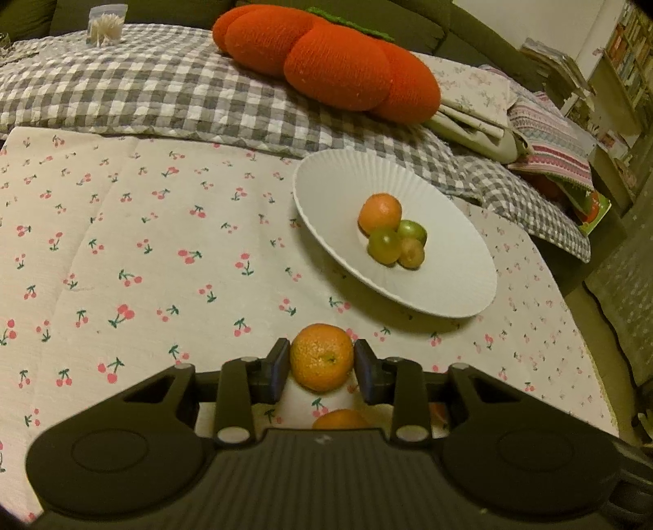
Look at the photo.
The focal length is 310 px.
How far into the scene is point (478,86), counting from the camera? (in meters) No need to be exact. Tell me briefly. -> From the lens, point (478,86) is about 0.52m away.
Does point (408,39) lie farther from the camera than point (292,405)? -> Yes.
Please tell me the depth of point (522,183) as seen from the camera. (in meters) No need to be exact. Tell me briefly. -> Point (522,183) lies at roughly 0.55m from the camera.
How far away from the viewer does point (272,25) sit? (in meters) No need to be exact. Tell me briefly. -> In camera coordinates, point (272,25) has a depth of 0.26m.
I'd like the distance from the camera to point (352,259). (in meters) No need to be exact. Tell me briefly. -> The distance between the lens and point (352,259) is 0.23m.
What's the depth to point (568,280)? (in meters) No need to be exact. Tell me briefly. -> Measured from the camera, point (568,280) is 0.75m away.
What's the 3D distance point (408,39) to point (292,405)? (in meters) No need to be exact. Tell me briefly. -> Measured point to point, point (408,39) and point (292,405) are 0.90m apart.
